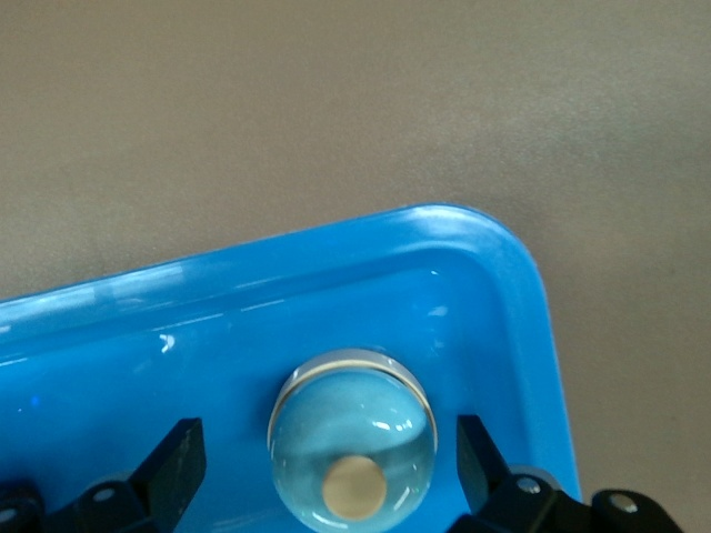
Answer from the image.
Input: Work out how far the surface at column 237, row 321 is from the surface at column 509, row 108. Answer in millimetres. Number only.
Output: 132
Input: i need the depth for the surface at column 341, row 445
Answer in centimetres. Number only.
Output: 13.9
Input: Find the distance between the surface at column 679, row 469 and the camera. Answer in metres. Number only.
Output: 0.180
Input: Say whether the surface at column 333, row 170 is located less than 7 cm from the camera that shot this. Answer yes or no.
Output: no
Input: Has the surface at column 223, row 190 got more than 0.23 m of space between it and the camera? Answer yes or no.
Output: no
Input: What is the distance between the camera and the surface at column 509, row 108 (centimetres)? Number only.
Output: 16.2
